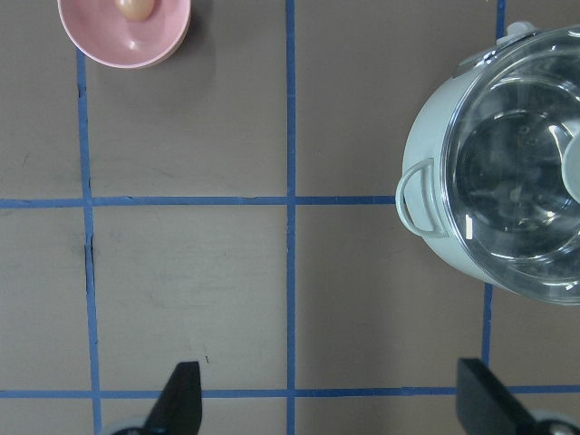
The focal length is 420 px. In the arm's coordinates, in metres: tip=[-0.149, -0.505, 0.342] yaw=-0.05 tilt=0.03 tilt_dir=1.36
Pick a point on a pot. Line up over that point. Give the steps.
Pot: at (427, 145)
Where the gripper would land: (301, 244)
Error right in the image: about 0.120 m
Error up in the image: about 0.107 m
Image right, in the arm's axes = (cos(yaw), sin(yaw)) = (cos(-0.05), sin(-0.05)) = (0.999, -0.050)
Image up, in the arm's axes = (-sin(yaw), cos(yaw)) = (0.050, 0.999)
Move = error right * image right + error up * image up = 0.120 * (0.999, -0.050) + 0.107 * (0.050, 0.999) = (0.125, 0.101) m
Goal = tip + move = (-0.149, -0.505) + (0.125, 0.101) = (-0.024, -0.404) m
Distance to move = sqrt(0.125^2 + 0.101^2) = 0.161 m
Lined up already (within 0.02 m)? 0.161 >= 0.02, so no
